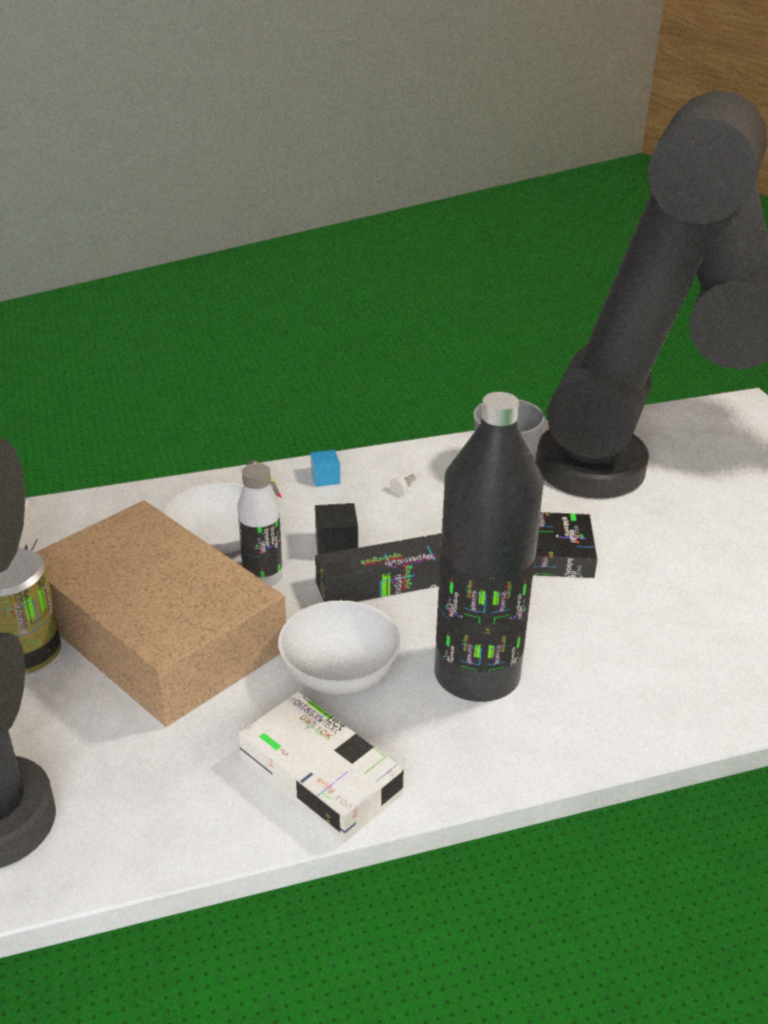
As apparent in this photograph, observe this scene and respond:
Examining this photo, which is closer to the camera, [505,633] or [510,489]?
[510,489]

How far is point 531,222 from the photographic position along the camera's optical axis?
12.918 feet

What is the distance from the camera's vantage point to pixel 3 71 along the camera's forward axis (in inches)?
118.30

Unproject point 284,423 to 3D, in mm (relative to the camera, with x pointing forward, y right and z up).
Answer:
(2740, -252, 225)

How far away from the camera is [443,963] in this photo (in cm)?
152.4

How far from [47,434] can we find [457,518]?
1964 millimetres

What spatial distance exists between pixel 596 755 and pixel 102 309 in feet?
8.688

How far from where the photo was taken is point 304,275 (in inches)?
138.30

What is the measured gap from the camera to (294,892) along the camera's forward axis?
1.616m

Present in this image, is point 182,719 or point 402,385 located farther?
point 402,385

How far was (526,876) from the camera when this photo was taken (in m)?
1.644

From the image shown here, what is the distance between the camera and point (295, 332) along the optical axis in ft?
10.395

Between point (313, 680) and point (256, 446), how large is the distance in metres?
1.681

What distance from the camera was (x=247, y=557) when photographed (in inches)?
46.20

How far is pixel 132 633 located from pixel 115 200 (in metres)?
2.663

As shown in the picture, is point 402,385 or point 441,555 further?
point 402,385

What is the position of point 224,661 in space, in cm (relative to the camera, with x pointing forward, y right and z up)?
(104.3, -15.4, -14.4)

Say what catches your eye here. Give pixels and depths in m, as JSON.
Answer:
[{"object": "bolt", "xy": [401, 484], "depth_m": 1.330}, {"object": "box", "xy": [379, 569], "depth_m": 1.159}]
